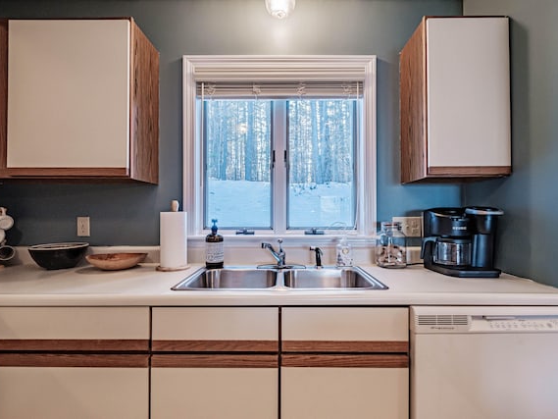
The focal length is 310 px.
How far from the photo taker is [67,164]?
148 centimetres

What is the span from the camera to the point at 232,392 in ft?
3.82

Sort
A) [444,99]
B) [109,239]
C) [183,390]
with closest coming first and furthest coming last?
[183,390] < [444,99] < [109,239]

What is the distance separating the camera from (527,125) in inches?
56.5

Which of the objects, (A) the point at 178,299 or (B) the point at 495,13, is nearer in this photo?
(A) the point at 178,299

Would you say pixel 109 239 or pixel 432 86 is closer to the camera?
pixel 432 86

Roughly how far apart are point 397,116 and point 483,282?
102cm

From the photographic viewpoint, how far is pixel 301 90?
6.05 ft

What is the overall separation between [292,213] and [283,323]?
2.87 ft

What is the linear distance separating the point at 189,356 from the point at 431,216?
136 centimetres

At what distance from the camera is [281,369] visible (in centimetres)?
118

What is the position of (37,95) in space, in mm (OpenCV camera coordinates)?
(-1174, -553, 1473)

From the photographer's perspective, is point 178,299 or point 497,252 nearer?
point 178,299

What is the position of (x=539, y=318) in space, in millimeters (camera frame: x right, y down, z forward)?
(973, 407, 1186)

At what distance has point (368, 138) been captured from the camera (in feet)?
6.15

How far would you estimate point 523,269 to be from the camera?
4.81ft

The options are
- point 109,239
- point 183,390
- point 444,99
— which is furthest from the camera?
point 109,239

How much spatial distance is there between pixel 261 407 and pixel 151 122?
1.53m

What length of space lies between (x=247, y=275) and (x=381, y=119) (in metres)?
1.22

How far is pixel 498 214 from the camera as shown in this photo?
4.83 feet

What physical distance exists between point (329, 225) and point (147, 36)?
1598 mm

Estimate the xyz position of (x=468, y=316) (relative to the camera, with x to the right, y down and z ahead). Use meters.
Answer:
(0.71, 0.40, 1.18)

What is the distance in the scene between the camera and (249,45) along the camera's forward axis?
185 cm
